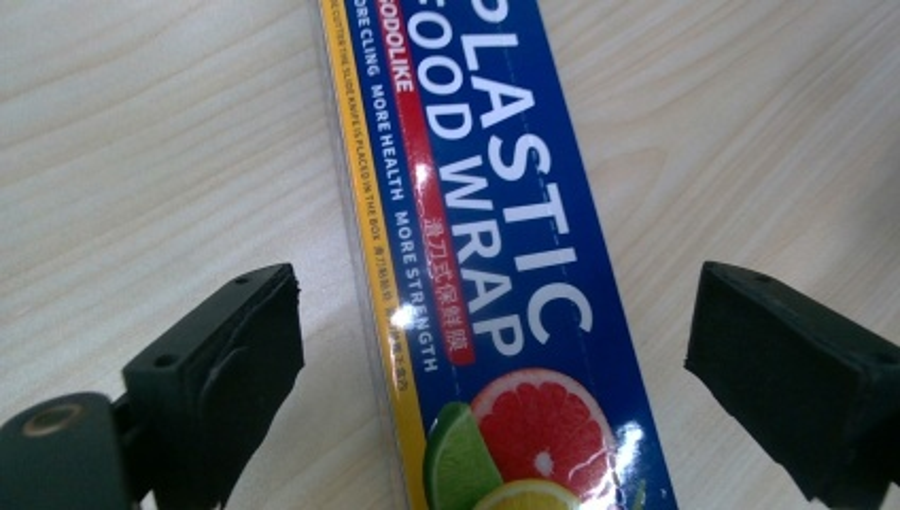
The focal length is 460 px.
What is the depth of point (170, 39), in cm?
14.3
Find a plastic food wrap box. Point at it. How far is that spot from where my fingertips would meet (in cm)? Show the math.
Where the fingertips would meet: pixel (489, 285), depth ≈ 11.4 cm
Plastic food wrap box: pixel (523, 419), depth ≈ 8.5 cm
Ahead = object depth - fingertip depth = 8.5 - 11.4 = -2.9 cm
Right of the fingertips ≈ 0.4 cm
Down from the fingertips ≈ 2.3 cm
Total distance = √(ahead² + right² + down²) = √((-2.9)² + 0.4² + 2.3²) = 3.7 cm
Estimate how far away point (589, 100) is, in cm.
16.8
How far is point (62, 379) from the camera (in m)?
0.119
